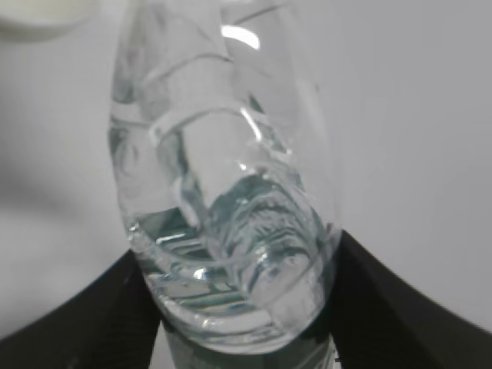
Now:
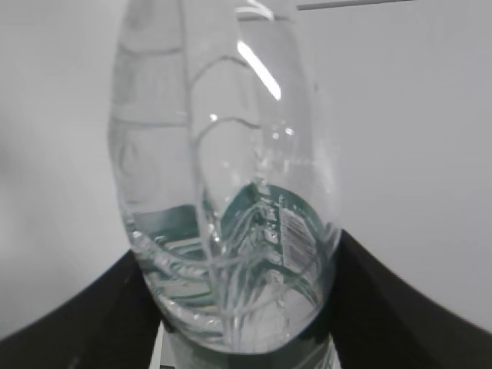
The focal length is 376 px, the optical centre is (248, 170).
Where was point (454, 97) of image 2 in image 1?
out of view
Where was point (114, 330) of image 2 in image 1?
on the gripper
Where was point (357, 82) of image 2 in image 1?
[396, 31]
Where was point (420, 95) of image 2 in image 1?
[471, 21]
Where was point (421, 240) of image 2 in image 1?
out of view
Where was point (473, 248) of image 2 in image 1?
out of view
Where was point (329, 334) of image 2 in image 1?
on the gripper
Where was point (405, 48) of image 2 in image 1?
out of view
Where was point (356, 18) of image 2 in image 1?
out of view
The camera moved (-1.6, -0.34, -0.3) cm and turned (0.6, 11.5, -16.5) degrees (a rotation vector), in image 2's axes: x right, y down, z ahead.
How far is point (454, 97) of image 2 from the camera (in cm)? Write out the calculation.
Match in image 1: out of view, so can't triangulate
Depth ≈ 40.0 cm
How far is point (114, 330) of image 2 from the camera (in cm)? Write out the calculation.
Match in image 1: it moves with the camera, so can't triangulate
Depth ≈ 7.2 cm
